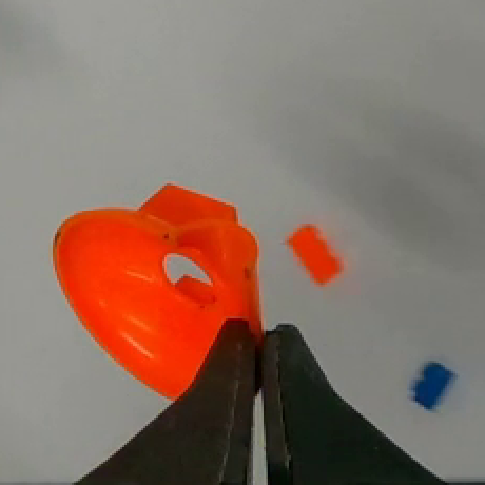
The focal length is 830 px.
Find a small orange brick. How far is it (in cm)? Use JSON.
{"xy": [308, 243], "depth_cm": 33.8}
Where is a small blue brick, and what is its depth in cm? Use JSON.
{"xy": [435, 378], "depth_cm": 31.8}
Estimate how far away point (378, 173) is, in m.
0.32
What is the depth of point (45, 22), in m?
0.39
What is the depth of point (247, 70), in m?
0.34
